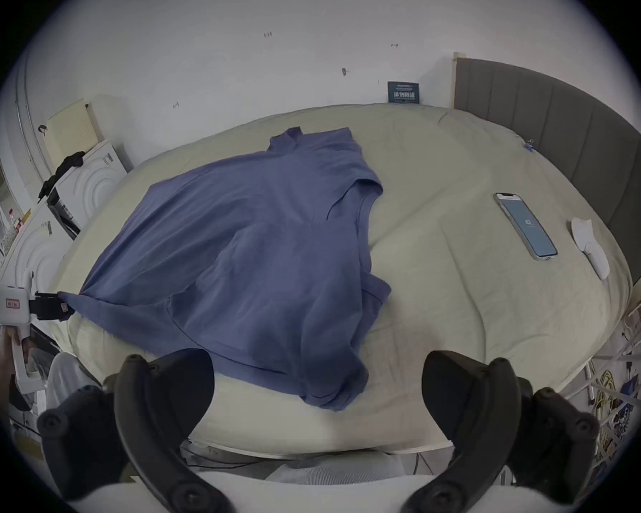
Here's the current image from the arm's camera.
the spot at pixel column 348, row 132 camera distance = 42.7 cm
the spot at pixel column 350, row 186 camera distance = 29.2 cm
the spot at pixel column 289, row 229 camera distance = 24.8 cm
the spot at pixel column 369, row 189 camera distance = 29.0 cm
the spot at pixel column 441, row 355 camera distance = 8.5 cm
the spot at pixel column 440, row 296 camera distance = 17.9 cm
